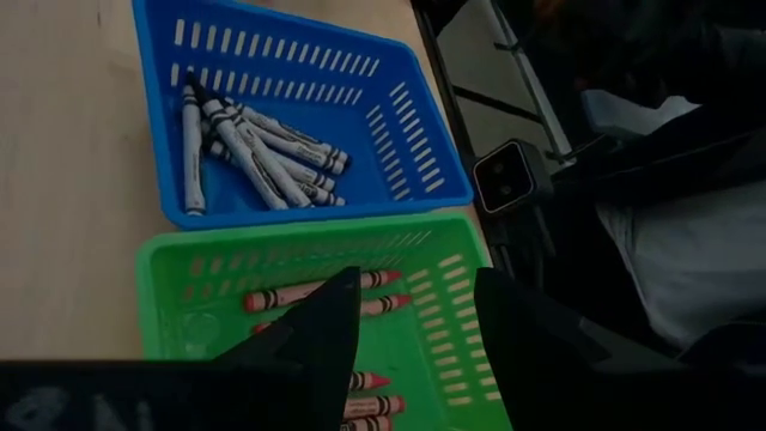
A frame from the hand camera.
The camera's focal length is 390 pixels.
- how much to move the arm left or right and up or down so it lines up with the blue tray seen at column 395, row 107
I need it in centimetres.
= left 0; up 4
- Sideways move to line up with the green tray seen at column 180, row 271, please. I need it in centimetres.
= left 8
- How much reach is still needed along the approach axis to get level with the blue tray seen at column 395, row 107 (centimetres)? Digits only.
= 16
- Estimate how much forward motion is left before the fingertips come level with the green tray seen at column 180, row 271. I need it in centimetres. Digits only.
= 3
